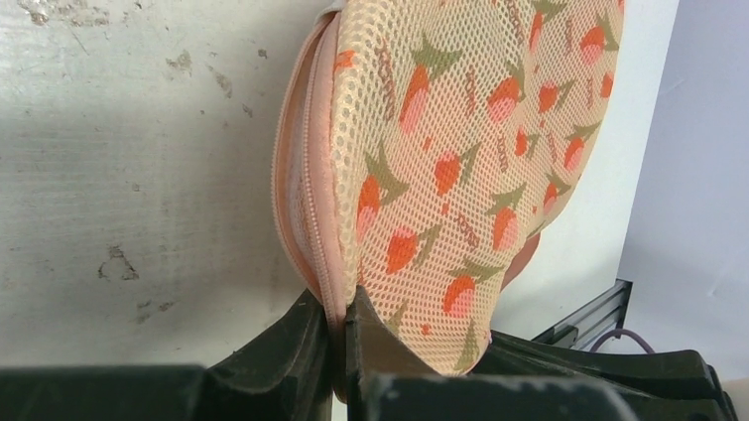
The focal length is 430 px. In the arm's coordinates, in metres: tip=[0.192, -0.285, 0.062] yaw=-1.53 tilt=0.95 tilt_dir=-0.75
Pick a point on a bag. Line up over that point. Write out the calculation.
Bag: pixel (444, 104)
Going straight down, the gripper lands at: (257, 259)
Error right in the picture: about 0.059 m
Error up in the picture: about 0.065 m
Picture right, in the arm's axes = (cos(yaw), sin(yaw)) = (cos(-1.53), sin(-1.53)) = (0.041, -0.999)
Picture up, in the arm's axes = (-sin(yaw), cos(yaw)) = (0.999, 0.041)
Move = error right * picture right + error up * picture up = 0.059 * (0.041, -0.999) + 0.065 * (0.999, 0.041) = (0.067, -0.056) m
Target = tip + move = (0.192, -0.285) + (0.067, -0.056) = (0.259, -0.341) m
Length of the move = sqrt(0.067^2 + (-0.056)^2) = 0.087 m
Lined up before the move (within 0.02 m)? 0.087 >= 0.02, so no
